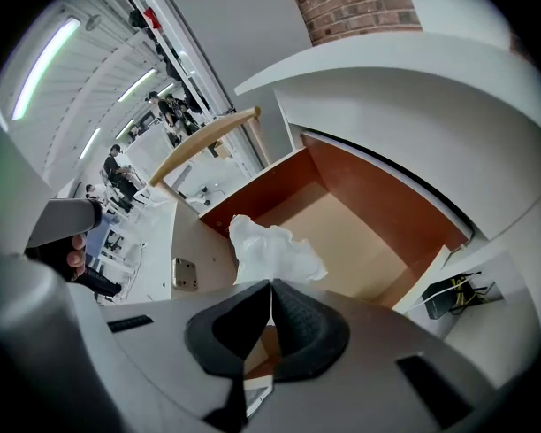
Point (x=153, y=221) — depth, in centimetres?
180.4 cm.
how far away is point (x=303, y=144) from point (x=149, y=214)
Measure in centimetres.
297.0 cm.
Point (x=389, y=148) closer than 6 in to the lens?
Yes.
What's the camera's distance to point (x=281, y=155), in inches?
28.4 in.
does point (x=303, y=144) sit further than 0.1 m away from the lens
Yes.
